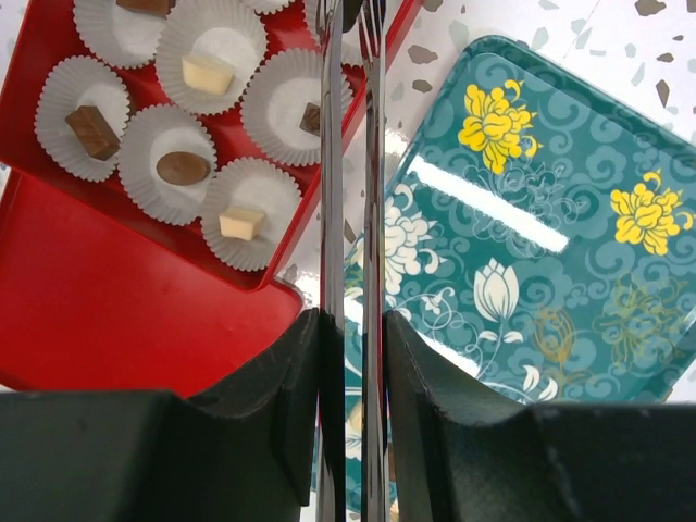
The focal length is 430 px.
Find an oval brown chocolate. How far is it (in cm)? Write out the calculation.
Pixel: (182, 169)
Opposite edges: (182, 151), (182, 185)
Size in pixels = 185 − 151 = 34 px
Physical size ≈ 2.4 cm
Distance from the camera = focal length × physical size / size in pixels = 430 × 2.4 / 34 = 30.4 cm
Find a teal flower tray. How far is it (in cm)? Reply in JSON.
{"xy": [539, 256], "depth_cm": 32.1}
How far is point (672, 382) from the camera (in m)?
0.324
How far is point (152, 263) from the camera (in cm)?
34.6
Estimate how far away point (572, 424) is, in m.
0.033
